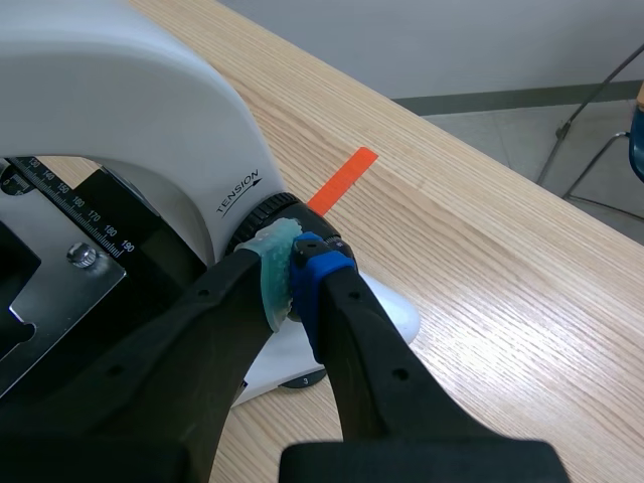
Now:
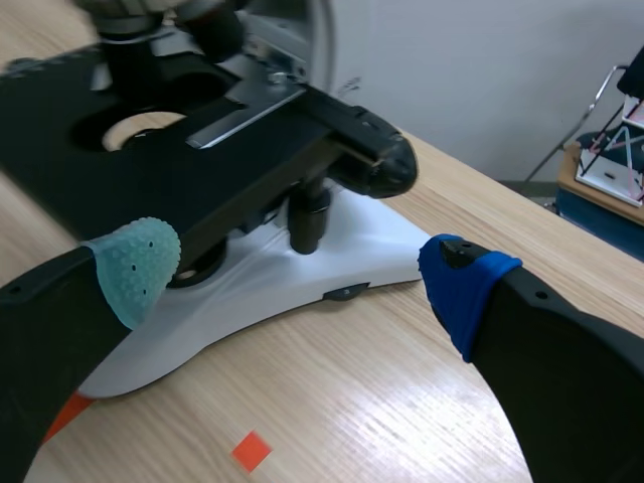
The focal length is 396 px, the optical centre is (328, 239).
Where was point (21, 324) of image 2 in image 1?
on the gripper
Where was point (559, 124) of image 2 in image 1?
out of view
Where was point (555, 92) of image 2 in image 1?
out of view
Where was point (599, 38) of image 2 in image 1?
out of view
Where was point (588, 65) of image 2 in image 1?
out of view
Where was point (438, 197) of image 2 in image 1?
[441, 212]
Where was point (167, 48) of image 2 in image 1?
out of view
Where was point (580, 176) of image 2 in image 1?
out of view
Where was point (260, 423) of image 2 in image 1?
out of view
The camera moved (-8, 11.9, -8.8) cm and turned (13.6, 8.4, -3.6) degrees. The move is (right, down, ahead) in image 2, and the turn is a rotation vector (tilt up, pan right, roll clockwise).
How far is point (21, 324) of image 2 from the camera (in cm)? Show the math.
In image 1: it moves with the camera, so can't triangulate
Estimated depth ≈ 7.5 cm
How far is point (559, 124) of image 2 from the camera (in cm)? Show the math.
In image 1: out of view, so can't triangulate
Estimated depth ≈ 128.4 cm
